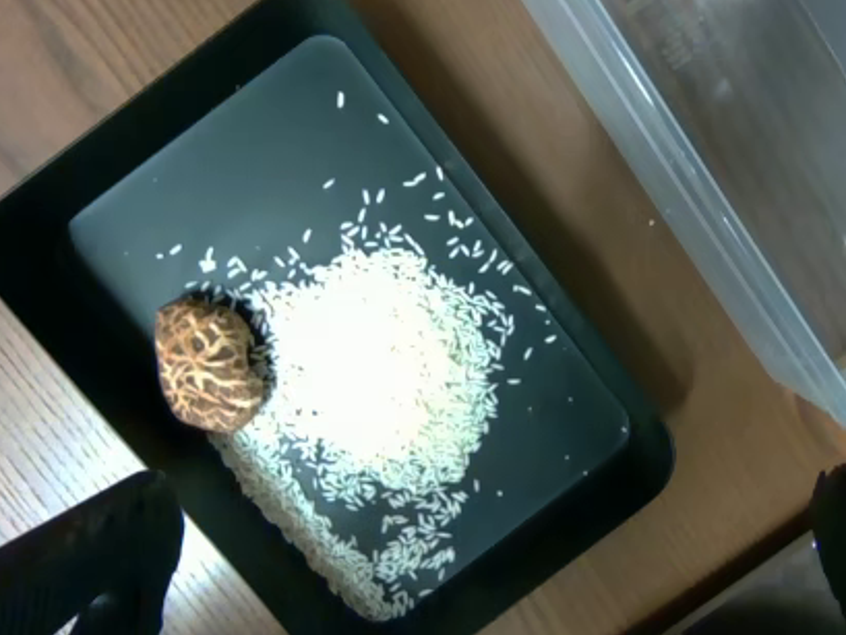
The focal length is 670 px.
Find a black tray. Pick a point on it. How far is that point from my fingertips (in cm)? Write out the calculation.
Where the fingertips would meet: pixel (492, 504), depth ≈ 9.5 cm
Black tray: pixel (125, 199), depth ≈ 31.2 cm
Forward = object depth - fingertip depth = 31.2 - 9.5 = 21.7 cm
Right of the fingertips ≈ -17.4 cm
Down from the fingertips ≈ -6.5 cm
Straight-line distance = sqrt(forward^2 + right^2 + down^2) = sqrt(21.7^2 + (-17.4)^2 + (-6.5)^2) = 28.6 cm
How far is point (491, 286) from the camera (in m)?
0.325
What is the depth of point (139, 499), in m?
0.086
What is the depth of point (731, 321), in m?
0.338
